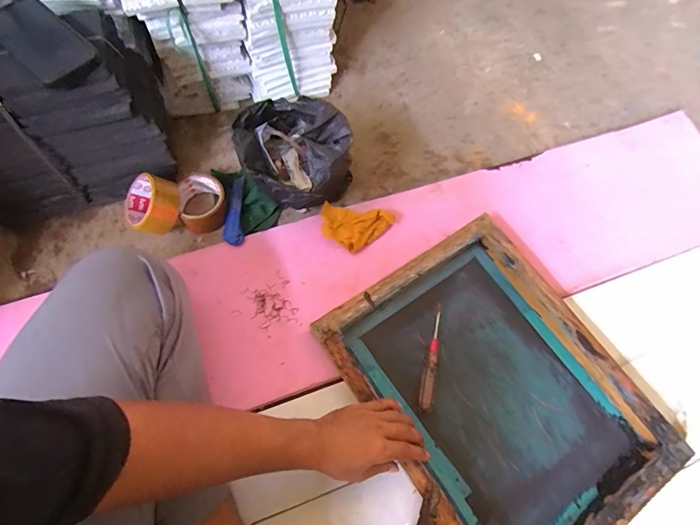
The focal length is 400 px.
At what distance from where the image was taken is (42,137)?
21.73 inches

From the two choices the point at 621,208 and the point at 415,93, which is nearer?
the point at 621,208

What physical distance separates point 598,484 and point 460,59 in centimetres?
82.1

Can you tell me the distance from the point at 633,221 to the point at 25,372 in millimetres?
928

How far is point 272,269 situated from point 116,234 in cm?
26.8

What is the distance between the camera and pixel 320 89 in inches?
31.21

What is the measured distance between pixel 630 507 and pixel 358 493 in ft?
1.187

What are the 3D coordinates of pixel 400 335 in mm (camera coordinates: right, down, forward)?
(79, 115, 620)

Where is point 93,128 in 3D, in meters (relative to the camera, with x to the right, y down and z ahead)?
(-0.360, -0.189, 0.562)

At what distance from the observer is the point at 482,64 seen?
86.5cm

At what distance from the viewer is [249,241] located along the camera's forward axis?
0.661 metres

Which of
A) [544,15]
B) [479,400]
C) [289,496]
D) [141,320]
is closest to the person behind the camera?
[141,320]

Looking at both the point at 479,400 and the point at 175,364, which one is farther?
the point at 479,400

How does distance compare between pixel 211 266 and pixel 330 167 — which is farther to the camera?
pixel 211 266

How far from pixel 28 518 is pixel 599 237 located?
82.3 cm

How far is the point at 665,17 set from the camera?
3.084 ft

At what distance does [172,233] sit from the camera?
2.174ft

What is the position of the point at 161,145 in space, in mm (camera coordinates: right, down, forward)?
(-296, -184, 626)

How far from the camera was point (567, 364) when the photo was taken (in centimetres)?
61.7

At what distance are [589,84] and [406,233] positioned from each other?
561 millimetres

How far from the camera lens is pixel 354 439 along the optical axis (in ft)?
1.574

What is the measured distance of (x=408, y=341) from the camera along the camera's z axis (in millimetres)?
615

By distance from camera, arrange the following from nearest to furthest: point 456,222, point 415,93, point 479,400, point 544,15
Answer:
point 479,400 < point 456,222 < point 415,93 < point 544,15
